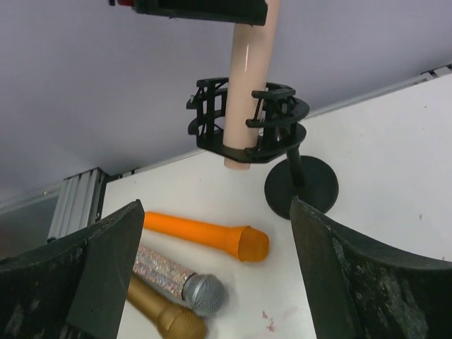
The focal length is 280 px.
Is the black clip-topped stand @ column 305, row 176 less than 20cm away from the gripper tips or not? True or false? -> False
